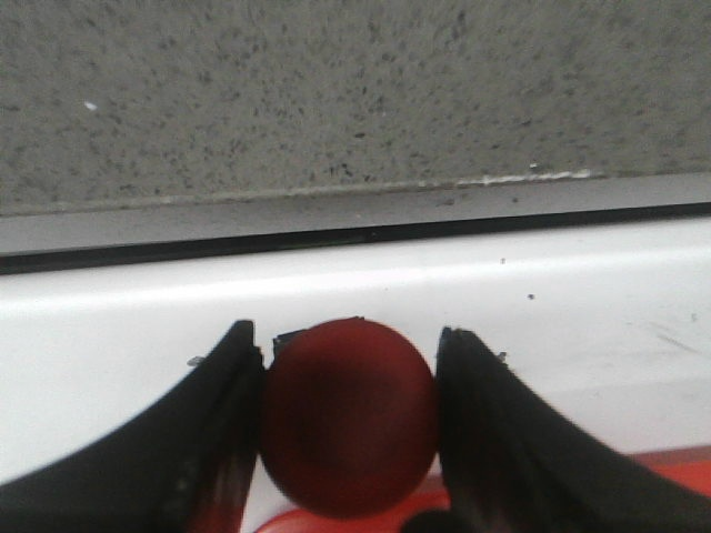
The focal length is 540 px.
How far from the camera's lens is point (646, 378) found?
260mm

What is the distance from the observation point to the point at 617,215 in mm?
283

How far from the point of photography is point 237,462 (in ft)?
0.306

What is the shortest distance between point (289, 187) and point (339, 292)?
0.324 ft

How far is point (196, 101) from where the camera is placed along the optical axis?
182 millimetres

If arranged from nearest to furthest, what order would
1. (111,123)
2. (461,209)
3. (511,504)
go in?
(511,504), (111,123), (461,209)

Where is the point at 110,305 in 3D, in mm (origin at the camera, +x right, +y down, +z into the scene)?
(-115, 30, 257)

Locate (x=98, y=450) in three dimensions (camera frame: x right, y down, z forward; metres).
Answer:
(-0.033, 0.027, 0.071)

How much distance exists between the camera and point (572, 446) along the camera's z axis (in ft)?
0.247

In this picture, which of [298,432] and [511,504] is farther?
[298,432]

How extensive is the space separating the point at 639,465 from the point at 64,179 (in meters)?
0.171

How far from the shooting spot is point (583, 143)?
188 mm

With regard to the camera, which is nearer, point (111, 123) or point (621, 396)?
point (111, 123)

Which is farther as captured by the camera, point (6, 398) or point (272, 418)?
point (6, 398)

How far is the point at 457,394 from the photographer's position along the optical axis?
10.3 centimetres

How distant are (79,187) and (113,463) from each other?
0.418 feet

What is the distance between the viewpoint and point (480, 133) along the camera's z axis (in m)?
0.186

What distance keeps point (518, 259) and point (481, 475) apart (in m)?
0.197

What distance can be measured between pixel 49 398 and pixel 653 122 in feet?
0.886

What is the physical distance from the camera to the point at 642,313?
0.885ft

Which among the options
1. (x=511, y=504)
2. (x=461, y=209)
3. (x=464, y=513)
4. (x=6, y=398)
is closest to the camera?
(x=511, y=504)

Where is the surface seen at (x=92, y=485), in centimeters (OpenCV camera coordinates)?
(-3.0, 2.8, 6.3)

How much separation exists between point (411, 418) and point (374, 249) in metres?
0.169
